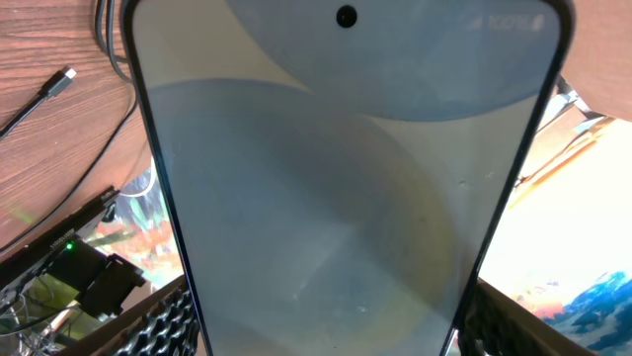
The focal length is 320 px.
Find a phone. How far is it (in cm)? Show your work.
Position in the image: (326, 178)
Edges: (160, 178), (515, 178)
Span in the image = 515 - 160 = 355 px
Actual span ≈ 7.6 cm
Distance = focal length · actual span / span in the image = 320 · 7.6 / 355 = 6.9 cm
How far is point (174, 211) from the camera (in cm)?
7.4
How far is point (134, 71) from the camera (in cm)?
6.1
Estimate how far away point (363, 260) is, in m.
0.08
